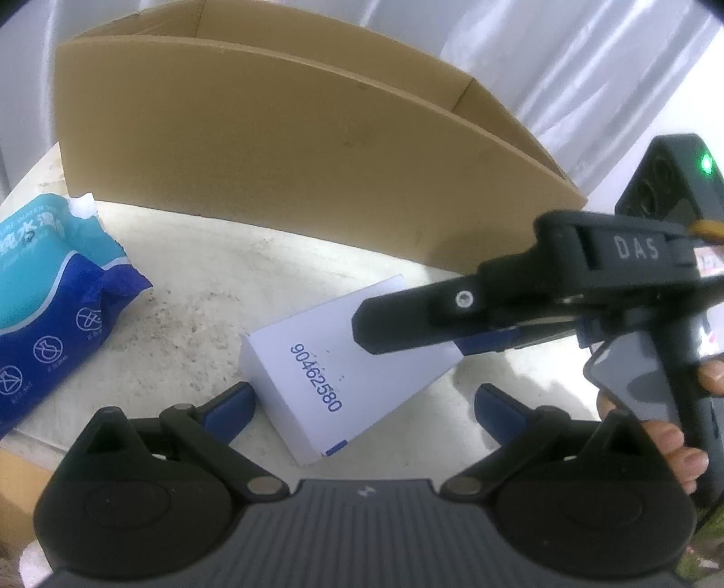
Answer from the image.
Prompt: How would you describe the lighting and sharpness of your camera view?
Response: Bright and slightly hazy, with soft focus.

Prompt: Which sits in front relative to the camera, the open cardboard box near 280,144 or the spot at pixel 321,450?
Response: spot at pixel 321,450

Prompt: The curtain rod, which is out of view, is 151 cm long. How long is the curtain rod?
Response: The curtain rod is 151 cm long.

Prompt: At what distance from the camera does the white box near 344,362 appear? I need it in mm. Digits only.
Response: 140

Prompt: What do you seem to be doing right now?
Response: I seem to be picking up or placing a small item on a table in front of a larger container.

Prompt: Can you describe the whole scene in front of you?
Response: A white box with a printed number lies on a worn white surface between my gripper's fingers, with an open cardboard box behind it. A blue plastic packet is on the left, and on the right a black handheld device marked DAS reaches into view with someone's fingers near it. A pale, shiny curtain hangs in the background.

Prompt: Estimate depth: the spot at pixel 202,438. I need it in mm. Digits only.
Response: 77

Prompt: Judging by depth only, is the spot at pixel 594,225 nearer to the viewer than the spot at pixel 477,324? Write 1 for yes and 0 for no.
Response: 1

